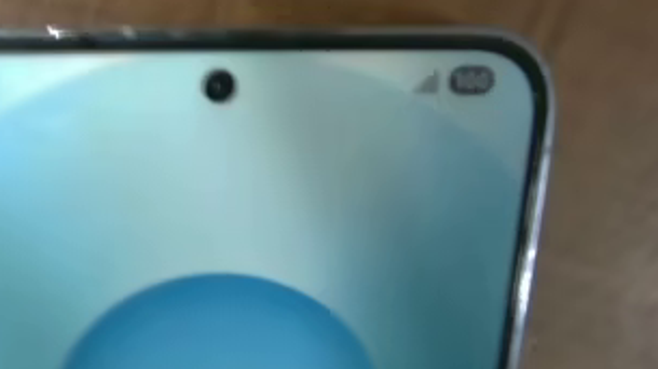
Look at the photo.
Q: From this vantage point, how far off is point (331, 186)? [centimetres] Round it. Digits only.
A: 8
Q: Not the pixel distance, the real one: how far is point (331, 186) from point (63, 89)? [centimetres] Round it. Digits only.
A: 3
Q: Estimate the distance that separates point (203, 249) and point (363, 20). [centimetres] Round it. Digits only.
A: 3
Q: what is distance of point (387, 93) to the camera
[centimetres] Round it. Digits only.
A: 8
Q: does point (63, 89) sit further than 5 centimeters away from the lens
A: yes
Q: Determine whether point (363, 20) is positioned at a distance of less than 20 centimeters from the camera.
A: yes
